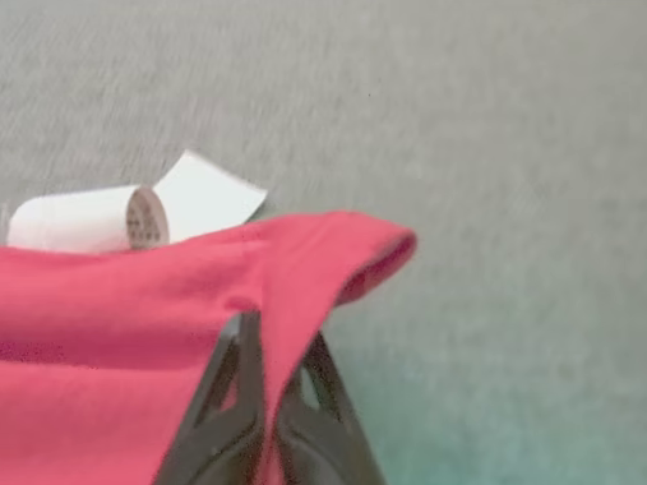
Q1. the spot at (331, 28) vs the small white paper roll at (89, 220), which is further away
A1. spot at (331, 28)

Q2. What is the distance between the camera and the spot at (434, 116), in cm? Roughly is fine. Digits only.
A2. 18

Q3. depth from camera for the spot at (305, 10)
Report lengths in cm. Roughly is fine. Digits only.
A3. 22

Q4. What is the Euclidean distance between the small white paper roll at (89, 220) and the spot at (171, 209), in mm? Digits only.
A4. 29

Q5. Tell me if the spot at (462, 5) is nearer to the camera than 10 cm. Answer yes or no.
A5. No.

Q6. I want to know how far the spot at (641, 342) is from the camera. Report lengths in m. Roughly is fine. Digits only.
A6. 0.13

